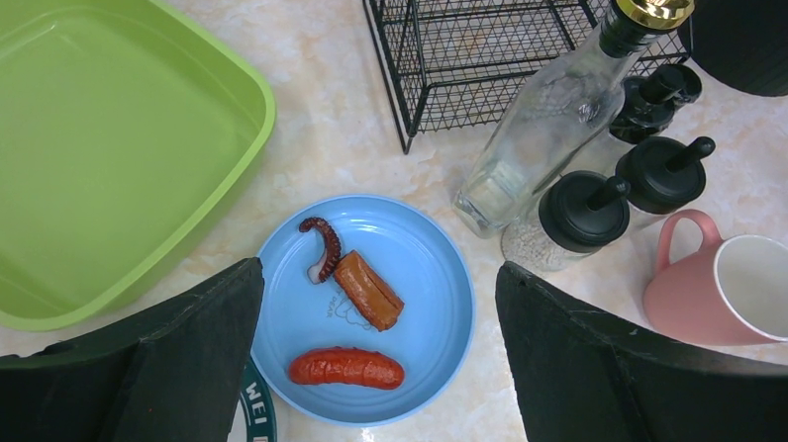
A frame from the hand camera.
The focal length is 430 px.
After mirroring the image left-to-right, would the black-lidded jar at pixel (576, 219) sit to the left or right of the sausage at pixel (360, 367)?
Answer: Left.
To carry something from the black-lidded jar over to the pink mug, which direction in the camera image does the arm travel, left or right?
Answer: Right.
If the sausage rolls and bumps the pink mug, does the pink mug get pushed left or right as the camera sees it?
Answer: Right.
If objects in the photo were listed from top to bottom, which of the pink mug or the sausage would come earlier?
Answer: The pink mug.
